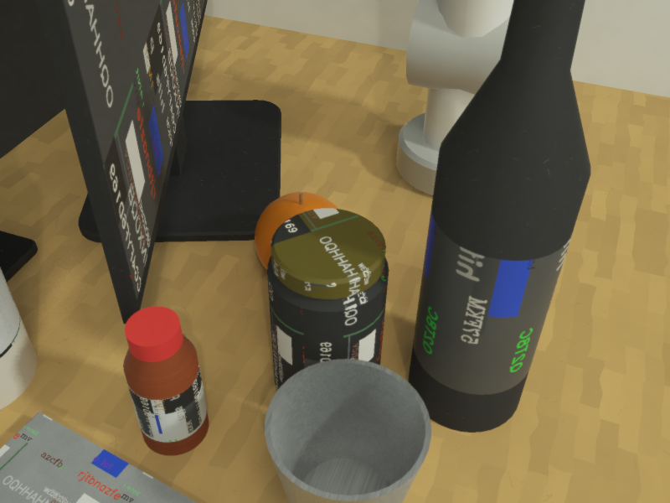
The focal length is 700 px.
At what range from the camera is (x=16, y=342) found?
454 millimetres

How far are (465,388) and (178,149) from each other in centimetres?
35.0

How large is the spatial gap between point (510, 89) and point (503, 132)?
0.019 m

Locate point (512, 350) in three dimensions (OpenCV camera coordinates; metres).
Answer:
(0.102, 0.056, 0.402)

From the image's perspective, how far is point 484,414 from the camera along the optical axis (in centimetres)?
44.1

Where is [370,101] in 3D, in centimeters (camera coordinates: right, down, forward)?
(3.9, -16.3, 76.5)

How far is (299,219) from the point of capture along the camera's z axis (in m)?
0.412

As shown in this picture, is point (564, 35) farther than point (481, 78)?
No

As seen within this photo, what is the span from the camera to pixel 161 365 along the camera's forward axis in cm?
38.9

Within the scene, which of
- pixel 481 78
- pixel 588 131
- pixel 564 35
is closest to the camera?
pixel 564 35

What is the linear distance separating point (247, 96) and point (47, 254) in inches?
11.61

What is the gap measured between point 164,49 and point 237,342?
0.224 m

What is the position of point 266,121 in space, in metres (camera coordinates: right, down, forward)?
(-0.069, -0.132, 0.713)

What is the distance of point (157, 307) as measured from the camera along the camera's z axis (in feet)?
1.310

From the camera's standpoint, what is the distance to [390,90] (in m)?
0.784

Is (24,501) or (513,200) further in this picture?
(24,501)

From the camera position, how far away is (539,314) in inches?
15.45

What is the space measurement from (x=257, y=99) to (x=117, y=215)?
16.28 inches

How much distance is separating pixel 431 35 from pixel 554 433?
0.314 meters

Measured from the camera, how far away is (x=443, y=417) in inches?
17.75

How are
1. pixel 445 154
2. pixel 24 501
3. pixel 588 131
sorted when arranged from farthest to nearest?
1. pixel 588 131
2. pixel 24 501
3. pixel 445 154

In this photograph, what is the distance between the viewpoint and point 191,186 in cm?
62.9

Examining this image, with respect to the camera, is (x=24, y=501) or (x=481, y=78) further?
(x=481, y=78)
